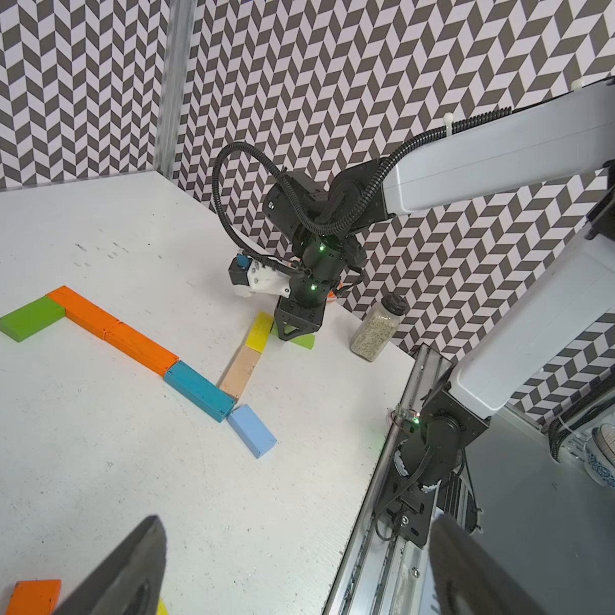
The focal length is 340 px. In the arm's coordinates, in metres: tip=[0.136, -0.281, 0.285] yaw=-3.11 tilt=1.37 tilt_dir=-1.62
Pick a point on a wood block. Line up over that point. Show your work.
Wood block: pixel (36, 594)
Where the gripper would land: below the image
Gap right in the image ~ -0.097 m
Gap up in the image ~ 0.036 m
Image right, in the arm's axes = (cos(yaw), sin(yaw)) = (cos(-3.11), sin(-3.11)) = (-1.000, -0.032)
Image up, in the arm's axes = (-sin(yaw), cos(yaw)) = (0.032, -1.000)
Move = gap right * image right + gap up * image up = -0.097 * (-1.000, -0.032) + 0.036 * (0.032, -1.000) = (0.098, -0.033) m
New position = tip + move = (0.136, -0.281) + (0.098, -0.033) = (0.234, -0.314) m
Distance to move = sqrt(0.098**2 + (-0.033)**2) = 0.103 m
Already lined up (within 0.02 m)? 0.103 >= 0.02, so no
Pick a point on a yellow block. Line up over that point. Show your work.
Yellow block: pixel (258, 336)
Where the gripper would land: below the image
Gap right in the image ~ 0.056 m
Gap up in the image ~ 0.365 m
Image right, in the arm's axes = (cos(yaw), sin(yaw)) = (cos(-3.11), sin(-3.11)) = (-1.000, -0.032)
Image up, in the arm's axes = (-sin(yaw), cos(yaw)) = (0.032, -1.000)
Move = gap right * image right + gap up * image up = 0.056 * (-1.000, -0.032) + 0.365 * (0.032, -1.000) = (-0.044, -0.367) m
New position = tip + move = (0.136, -0.281) + (-0.044, -0.367) = (0.092, -0.648) m
Distance to move = sqrt((-0.044)**2 + (-0.367)**2) = 0.370 m
Already lined up (within 0.02 m)? 0.370 >= 0.02, so no
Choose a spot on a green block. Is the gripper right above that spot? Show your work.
Green block: pixel (29, 319)
Where the gripper would land: below the image
Gap right in the image ~ -0.224 m
Gap up in the image ~ 0.275 m
Image right, in the arm's axes = (cos(yaw), sin(yaw)) = (cos(-3.11), sin(-3.11)) = (-1.000, -0.032)
Image up, in the arm's axes = (-sin(yaw), cos(yaw)) = (0.032, -1.000)
Move = gap right * image right + gap up * image up = -0.224 * (-1.000, -0.032) + 0.275 * (0.032, -1.000) = (0.233, -0.268) m
New position = tip + move = (0.136, -0.281) + (0.233, -0.268) = (0.369, -0.549) m
Distance to move = sqrt(0.233**2 + (-0.268)**2) = 0.355 m
Lined up (within 0.02 m)? 0.355 >= 0.02, so no
